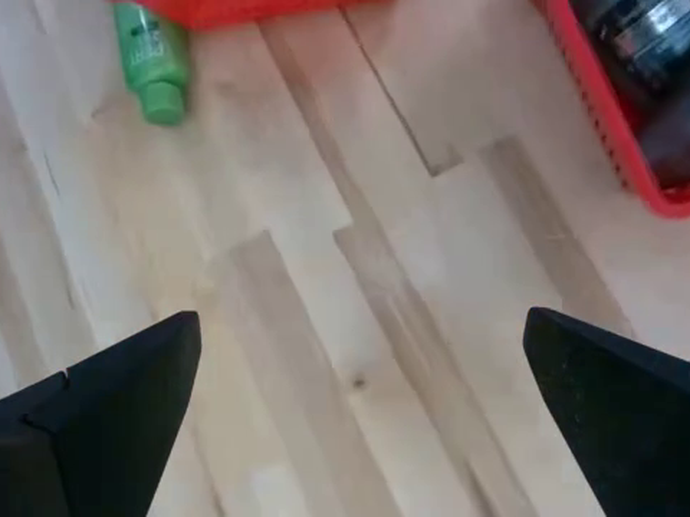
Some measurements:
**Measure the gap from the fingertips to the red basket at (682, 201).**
12 cm

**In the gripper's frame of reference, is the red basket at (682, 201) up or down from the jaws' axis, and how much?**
2 cm up

